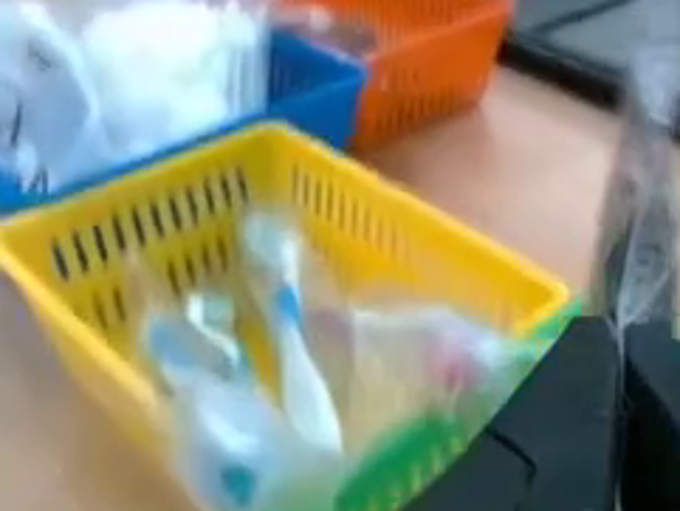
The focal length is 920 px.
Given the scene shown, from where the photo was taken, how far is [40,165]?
364 mm

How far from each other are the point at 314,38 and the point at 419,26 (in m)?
0.104

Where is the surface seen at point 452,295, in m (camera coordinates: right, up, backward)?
(0.038, -0.013, -0.304)

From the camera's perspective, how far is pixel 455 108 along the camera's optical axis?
0.477 metres

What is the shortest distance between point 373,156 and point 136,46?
126mm

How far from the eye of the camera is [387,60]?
1.373 ft

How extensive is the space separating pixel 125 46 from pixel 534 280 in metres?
0.197

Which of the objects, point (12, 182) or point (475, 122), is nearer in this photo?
point (12, 182)

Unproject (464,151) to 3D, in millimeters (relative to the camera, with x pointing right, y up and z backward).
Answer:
(62, 52, -450)

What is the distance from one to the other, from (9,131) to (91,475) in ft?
0.453

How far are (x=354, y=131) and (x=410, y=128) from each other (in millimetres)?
41

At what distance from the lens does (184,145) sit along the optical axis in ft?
1.131

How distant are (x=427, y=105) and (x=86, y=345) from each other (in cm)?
24.7

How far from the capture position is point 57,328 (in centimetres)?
28.7

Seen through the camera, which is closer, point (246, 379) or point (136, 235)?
point (246, 379)

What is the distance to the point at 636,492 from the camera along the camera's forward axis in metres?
0.086

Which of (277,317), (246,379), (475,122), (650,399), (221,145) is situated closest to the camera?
(650,399)

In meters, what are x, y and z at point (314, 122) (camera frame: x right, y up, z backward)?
(-0.009, 0.055, -0.382)

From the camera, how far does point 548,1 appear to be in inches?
114.15

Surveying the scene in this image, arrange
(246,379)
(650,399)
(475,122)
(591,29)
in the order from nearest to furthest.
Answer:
(650,399) < (246,379) < (475,122) < (591,29)

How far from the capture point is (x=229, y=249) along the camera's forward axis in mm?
363

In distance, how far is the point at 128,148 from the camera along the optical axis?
36.6 cm
